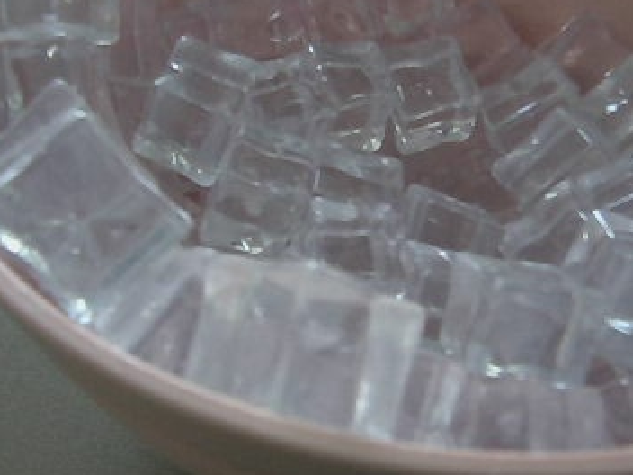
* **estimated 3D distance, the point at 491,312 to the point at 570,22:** 11.3 cm
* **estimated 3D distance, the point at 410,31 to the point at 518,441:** 14.2 cm
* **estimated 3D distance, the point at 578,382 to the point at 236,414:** 7.3 cm
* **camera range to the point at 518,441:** 12.5 cm
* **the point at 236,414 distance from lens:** 10.0 cm
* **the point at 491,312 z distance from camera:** 15.4 cm
